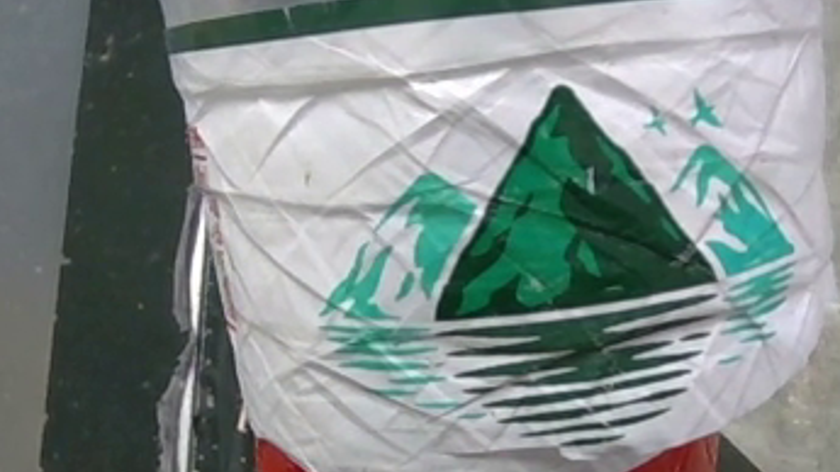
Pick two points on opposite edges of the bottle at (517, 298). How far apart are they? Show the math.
Actual span: about 5.2 cm
Opposite edges: (237, 352), (828, 239)
Span in pixels = sqrt((828 - 237)^2 + (352 - 239)^2) = 602 px
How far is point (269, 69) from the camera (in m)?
0.071
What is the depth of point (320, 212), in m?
0.072
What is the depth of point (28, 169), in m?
0.357
